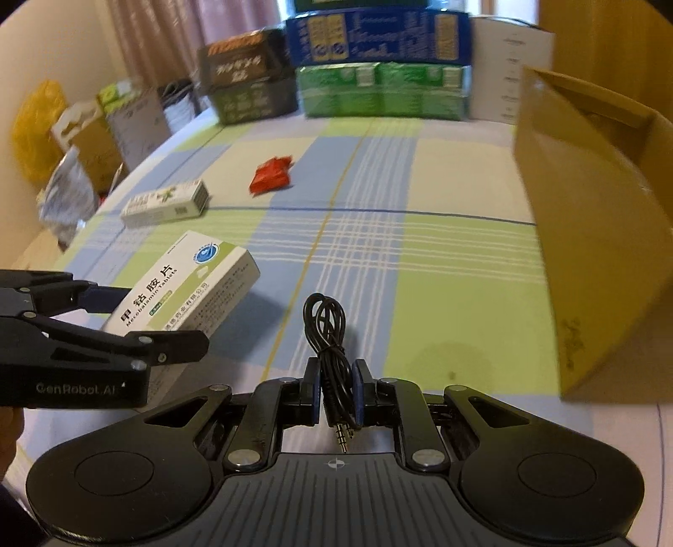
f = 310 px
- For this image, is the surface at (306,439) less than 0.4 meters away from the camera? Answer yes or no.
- yes
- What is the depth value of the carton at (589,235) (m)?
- 0.141 meters or so.
